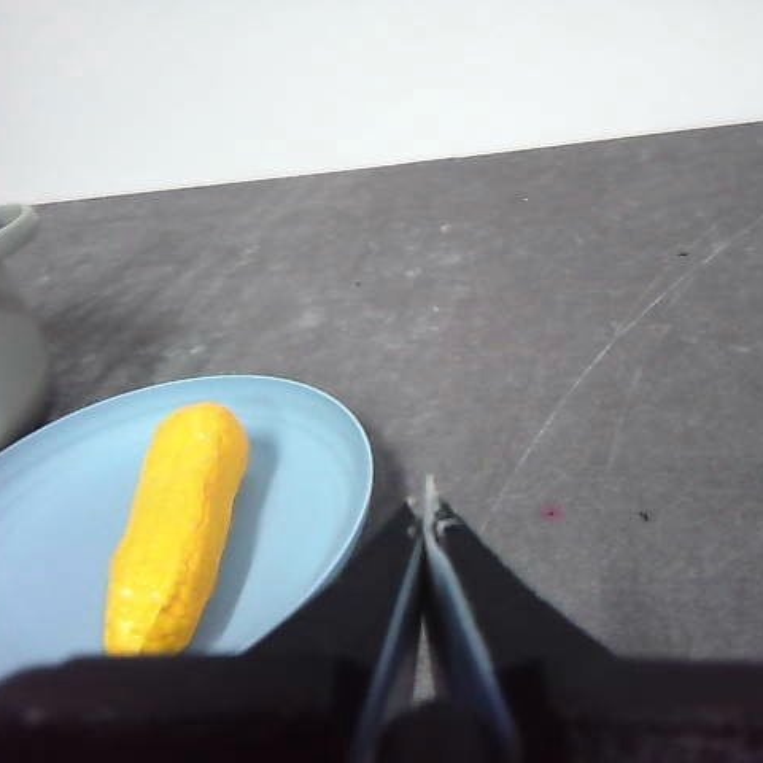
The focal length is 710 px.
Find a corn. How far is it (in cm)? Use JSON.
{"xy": [164, 568], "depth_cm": 25.4}
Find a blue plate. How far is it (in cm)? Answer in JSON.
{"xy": [8, 557], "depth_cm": 31.5}
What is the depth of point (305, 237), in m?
0.61
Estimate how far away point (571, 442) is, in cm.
33.2
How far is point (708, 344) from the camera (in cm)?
38.2
